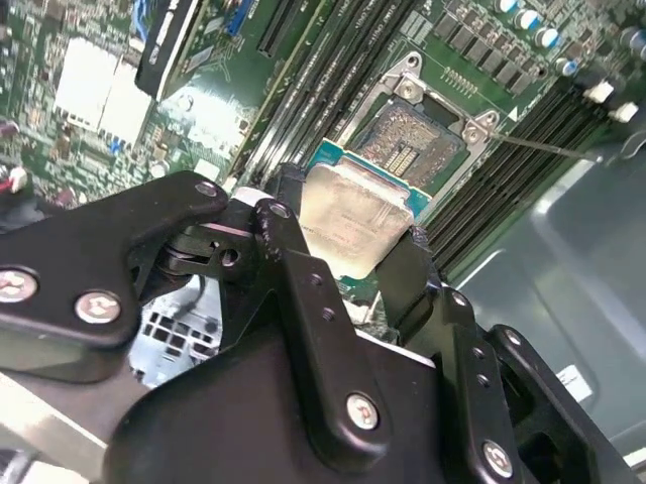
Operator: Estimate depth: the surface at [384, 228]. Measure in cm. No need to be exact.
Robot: 15 cm
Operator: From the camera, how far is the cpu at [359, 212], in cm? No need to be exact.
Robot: 15 cm
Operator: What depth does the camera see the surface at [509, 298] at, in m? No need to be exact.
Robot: 0.24 m
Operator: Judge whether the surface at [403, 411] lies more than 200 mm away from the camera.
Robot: Nope
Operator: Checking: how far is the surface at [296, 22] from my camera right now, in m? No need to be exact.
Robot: 0.20 m
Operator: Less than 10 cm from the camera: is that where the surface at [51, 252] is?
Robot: Yep
